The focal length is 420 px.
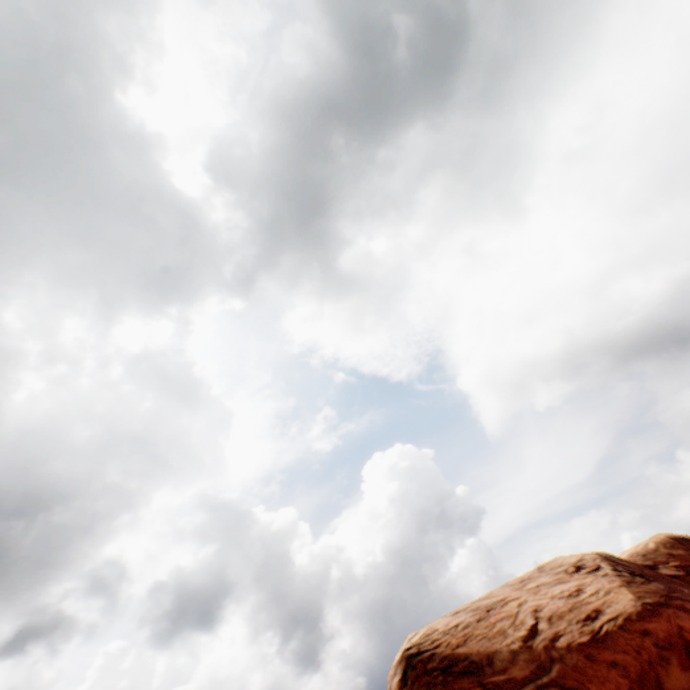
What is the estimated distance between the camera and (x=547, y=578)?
52.9ft

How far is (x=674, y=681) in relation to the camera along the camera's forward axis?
10746 millimetres

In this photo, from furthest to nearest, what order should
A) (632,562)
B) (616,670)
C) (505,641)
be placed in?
(632,562)
(505,641)
(616,670)

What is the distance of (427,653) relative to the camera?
12926 millimetres

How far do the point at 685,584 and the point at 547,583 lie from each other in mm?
5444

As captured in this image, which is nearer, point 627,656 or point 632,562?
point 627,656

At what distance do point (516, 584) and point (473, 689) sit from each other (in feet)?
21.0

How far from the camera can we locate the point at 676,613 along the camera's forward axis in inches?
455

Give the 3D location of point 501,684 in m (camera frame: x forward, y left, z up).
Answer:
(11.37, -4.18, -8.99)

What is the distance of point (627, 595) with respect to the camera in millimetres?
12662

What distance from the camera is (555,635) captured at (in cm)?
1214

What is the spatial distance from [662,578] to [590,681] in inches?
309

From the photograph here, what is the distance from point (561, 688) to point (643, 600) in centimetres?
372

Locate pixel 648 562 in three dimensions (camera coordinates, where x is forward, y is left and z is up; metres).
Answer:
(18.71, -13.41, -9.59)

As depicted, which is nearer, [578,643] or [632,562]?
[578,643]

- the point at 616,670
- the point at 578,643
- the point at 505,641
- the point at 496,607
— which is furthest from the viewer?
the point at 496,607

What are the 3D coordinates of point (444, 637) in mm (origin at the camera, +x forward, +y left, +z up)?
(13473, -3178, -9219)

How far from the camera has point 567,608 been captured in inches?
512

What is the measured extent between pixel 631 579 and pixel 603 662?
434cm

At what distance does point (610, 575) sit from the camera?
14297 mm

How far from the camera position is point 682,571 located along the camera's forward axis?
17575 mm

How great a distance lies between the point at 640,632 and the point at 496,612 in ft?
13.7

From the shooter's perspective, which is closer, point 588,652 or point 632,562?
point 588,652
